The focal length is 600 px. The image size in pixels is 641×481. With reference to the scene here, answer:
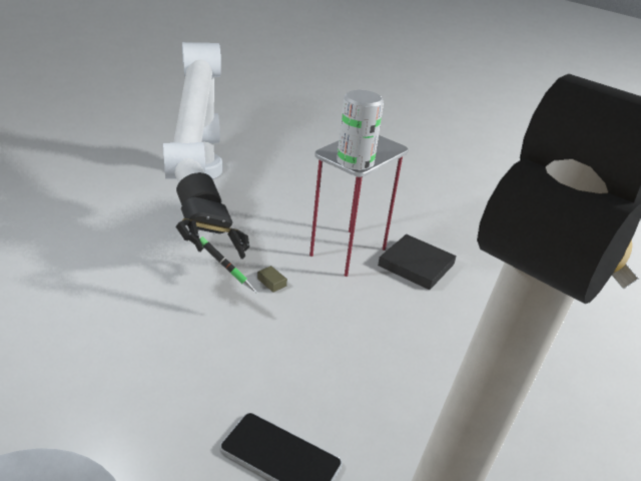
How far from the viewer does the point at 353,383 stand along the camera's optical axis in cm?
93.5

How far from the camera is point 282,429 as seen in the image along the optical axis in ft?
2.763

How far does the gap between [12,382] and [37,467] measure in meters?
0.175

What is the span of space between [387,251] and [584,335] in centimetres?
39.4

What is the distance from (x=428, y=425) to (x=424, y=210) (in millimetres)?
620

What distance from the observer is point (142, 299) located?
3.455ft

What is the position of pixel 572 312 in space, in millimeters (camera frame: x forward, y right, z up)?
(1131, 477, -136)

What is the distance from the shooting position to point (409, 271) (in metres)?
1.155

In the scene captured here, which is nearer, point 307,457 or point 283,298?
point 307,457

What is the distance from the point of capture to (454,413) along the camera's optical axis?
1.697 ft

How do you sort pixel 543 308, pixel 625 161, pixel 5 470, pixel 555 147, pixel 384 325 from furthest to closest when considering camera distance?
pixel 384 325 > pixel 5 470 > pixel 543 308 > pixel 555 147 > pixel 625 161

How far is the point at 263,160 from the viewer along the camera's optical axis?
1528mm

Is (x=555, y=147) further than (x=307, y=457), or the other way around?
(x=307, y=457)

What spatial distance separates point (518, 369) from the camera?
0.478m

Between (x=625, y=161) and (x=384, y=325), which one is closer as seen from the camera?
(x=625, y=161)

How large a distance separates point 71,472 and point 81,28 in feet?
6.539

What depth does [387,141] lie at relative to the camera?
44.72 inches

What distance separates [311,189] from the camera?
1.427 meters

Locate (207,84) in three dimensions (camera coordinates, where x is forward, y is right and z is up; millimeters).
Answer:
(1223, -231, 319)

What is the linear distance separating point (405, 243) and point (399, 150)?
21.4 centimetres

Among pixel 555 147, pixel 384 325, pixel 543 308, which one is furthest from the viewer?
pixel 384 325

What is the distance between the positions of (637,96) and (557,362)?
27.74 inches

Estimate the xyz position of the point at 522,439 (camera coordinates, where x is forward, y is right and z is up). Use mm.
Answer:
(875, 296, -291)
